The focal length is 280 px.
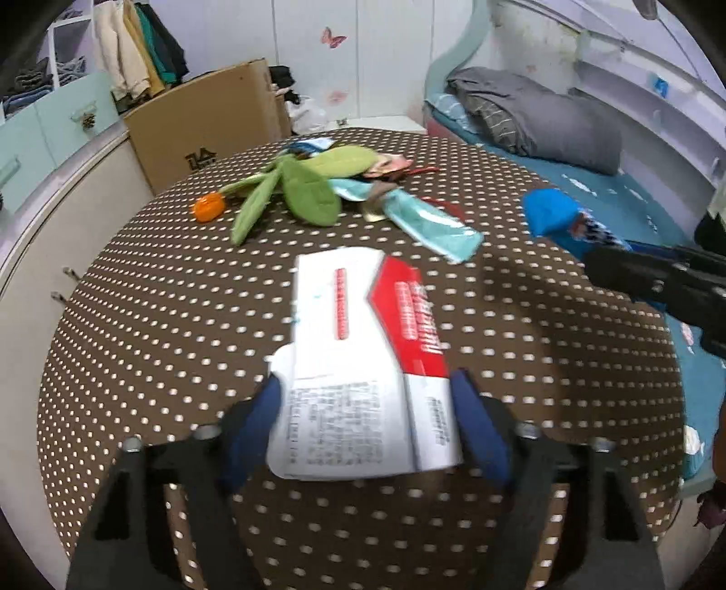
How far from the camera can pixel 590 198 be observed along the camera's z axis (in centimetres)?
76.3

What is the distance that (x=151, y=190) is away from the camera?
69.3cm

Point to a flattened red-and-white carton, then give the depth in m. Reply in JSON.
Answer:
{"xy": [363, 349], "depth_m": 0.111}

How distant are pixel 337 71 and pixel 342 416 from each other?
156.9cm

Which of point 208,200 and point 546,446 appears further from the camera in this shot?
point 208,200

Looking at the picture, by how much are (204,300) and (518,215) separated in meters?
0.248

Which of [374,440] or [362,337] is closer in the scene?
[374,440]

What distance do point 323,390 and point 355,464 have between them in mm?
31

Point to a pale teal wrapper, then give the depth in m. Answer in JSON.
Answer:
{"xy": [431, 222], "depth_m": 0.177}

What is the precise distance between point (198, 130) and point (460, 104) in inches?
46.92

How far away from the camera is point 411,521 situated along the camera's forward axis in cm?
8.6

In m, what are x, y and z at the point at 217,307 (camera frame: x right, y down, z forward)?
(-0.092, 0.003, 0.157)

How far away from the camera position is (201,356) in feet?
0.446

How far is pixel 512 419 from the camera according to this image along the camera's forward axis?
0.244ft

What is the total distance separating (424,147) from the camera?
0.930ft

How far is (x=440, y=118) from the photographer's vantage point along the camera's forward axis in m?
1.197

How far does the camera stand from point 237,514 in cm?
8.7

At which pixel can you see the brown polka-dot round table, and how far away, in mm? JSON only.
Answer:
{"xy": [159, 326], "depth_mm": 148}

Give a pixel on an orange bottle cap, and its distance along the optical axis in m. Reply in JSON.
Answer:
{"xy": [208, 208], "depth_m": 0.205}

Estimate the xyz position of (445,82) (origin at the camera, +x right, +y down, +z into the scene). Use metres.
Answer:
(0.439, -1.213, 1.128)
